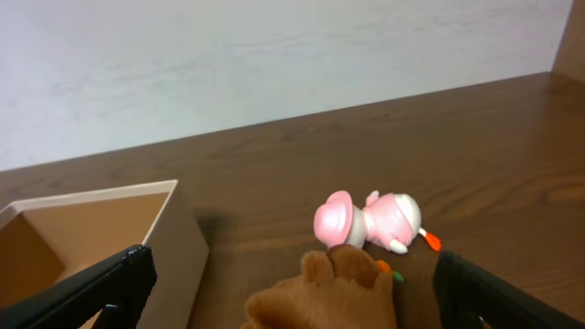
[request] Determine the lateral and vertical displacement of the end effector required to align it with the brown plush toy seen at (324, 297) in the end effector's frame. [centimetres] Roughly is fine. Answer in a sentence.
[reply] For the TCP to aim directly at the brown plush toy seen at (324, 297), the required in-plane correction is 2 centimeters to the right and 8 centimeters down.
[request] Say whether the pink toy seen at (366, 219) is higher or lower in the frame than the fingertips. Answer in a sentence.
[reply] The pink toy seen at (366, 219) is higher in the frame.
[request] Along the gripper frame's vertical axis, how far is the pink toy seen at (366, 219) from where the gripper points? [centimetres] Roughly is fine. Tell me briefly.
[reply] Move the gripper 10 centimeters down.
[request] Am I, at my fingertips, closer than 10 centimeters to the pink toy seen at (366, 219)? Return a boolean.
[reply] False
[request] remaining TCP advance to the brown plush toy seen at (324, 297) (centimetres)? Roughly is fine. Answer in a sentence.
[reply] For the fingertips to be even with the brown plush toy seen at (324, 297), the arm must advance 6 centimeters.
